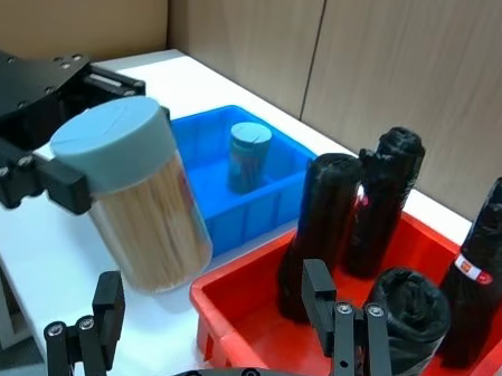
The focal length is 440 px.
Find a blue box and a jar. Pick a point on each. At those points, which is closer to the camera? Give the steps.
Blue box: pixel (235, 218), depth ~ 44.8 cm
Jar: pixel (119, 143), depth ~ 16.5 cm
Compare the depths: 16.5 < 44.8
Closer to the camera: jar
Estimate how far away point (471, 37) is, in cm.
49.5
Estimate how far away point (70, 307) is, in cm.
39.9
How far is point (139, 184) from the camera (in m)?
0.174
